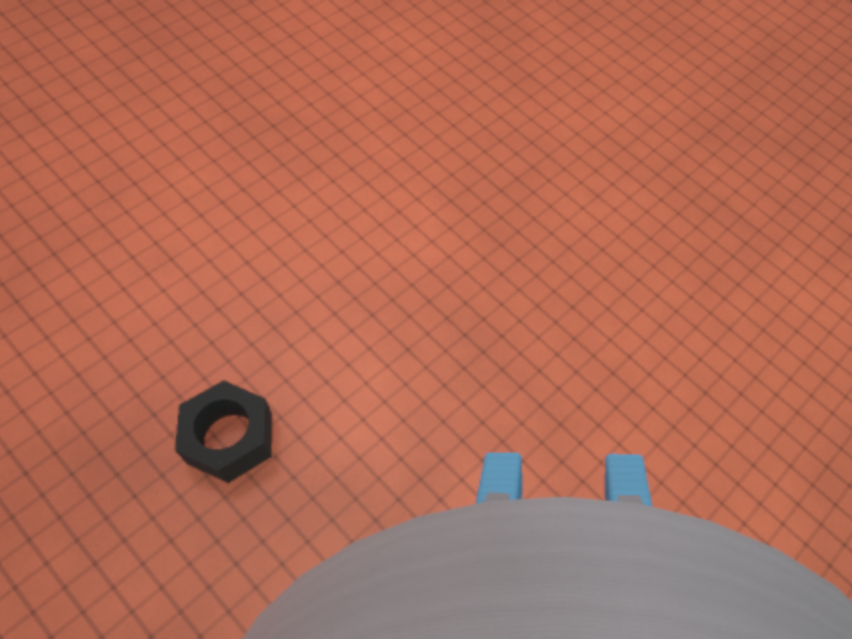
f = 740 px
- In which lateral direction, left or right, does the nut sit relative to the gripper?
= left
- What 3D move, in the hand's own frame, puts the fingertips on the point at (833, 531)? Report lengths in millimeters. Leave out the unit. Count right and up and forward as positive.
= (114, -106, 136)
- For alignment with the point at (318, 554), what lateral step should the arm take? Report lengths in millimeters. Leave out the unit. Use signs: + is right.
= -91
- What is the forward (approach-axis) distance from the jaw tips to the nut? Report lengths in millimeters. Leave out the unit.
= 127
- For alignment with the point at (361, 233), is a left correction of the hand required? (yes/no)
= yes
